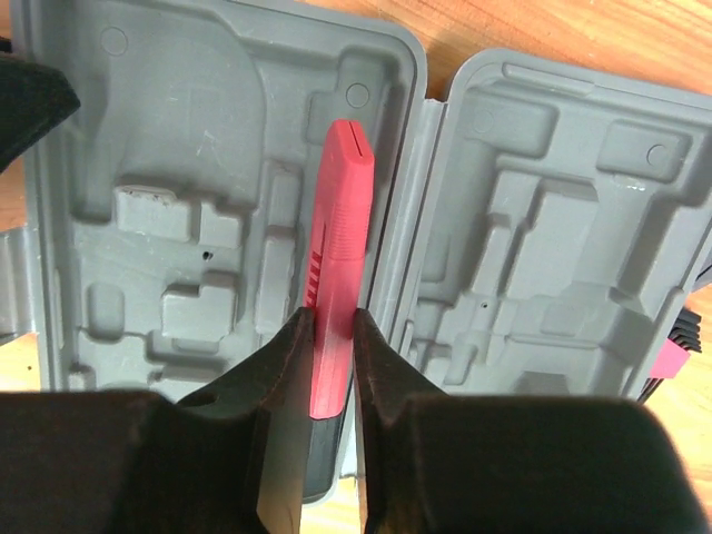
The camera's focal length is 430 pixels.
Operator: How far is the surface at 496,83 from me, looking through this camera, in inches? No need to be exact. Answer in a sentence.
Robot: The camera is separated from the surface at 496,83 by 6 in.
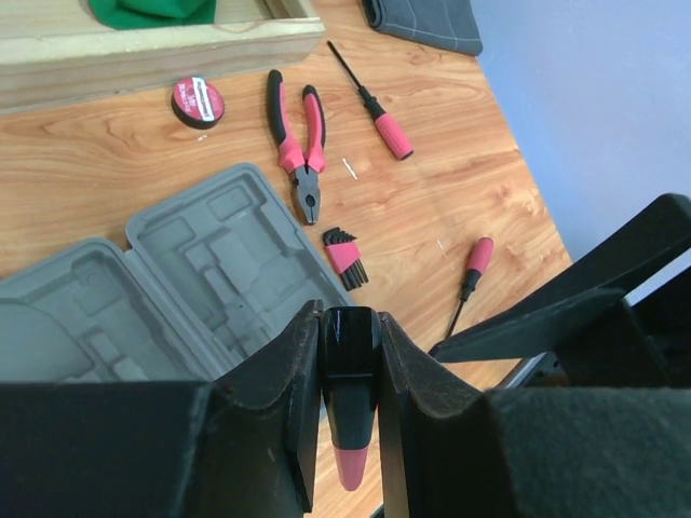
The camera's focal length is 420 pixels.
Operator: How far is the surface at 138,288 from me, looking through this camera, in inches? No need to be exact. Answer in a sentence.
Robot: The camera is separated from the surface at 138,288 by 11 in.
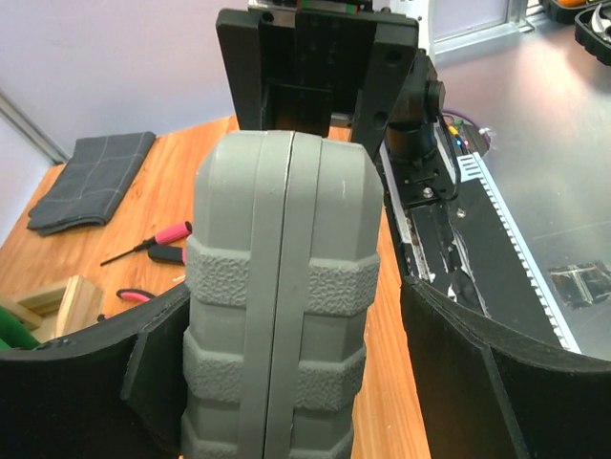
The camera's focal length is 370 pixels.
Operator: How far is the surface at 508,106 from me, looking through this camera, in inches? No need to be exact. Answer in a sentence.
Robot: The camera is separated from the surface at 508,106 by 22 in.
